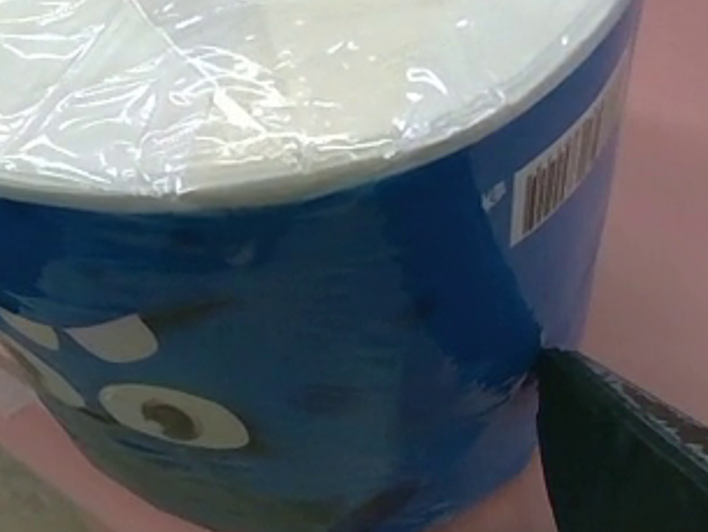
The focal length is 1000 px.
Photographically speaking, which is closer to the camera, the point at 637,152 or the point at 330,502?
the point at 330,502

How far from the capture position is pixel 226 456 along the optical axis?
13.2 centimetres

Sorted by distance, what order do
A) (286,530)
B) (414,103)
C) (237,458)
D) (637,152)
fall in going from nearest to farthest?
(414,103) → (237,458) → (286,530) → (637,152)

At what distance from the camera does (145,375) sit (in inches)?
4.46

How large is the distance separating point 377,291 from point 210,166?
0.024 metres

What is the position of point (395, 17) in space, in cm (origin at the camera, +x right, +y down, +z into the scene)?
(0.4, -2.3, 9.4)

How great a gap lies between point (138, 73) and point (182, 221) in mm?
16

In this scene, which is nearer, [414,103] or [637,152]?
[414,103]

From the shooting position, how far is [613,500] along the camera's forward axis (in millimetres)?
117

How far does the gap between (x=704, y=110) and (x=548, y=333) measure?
0.339 ft

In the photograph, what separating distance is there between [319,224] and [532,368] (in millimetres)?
63

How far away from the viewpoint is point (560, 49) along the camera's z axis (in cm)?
9.1

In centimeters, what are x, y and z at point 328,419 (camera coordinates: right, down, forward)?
(-0.3, 1.8, 12.4)

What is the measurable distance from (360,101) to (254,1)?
0.017 meters

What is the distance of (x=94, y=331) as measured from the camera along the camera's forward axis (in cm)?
10.7

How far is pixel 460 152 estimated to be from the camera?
0.089 meters

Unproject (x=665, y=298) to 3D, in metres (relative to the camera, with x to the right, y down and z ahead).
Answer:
(0.059, 0.006, 0.195)

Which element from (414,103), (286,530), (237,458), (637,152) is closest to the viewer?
(414,103)

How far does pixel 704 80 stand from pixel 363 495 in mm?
131

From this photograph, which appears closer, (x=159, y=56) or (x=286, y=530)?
(x=159, y=56)

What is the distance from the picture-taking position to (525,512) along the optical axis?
0.573 ft

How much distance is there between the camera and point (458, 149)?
0.292 ft

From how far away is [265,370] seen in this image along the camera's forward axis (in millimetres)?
111
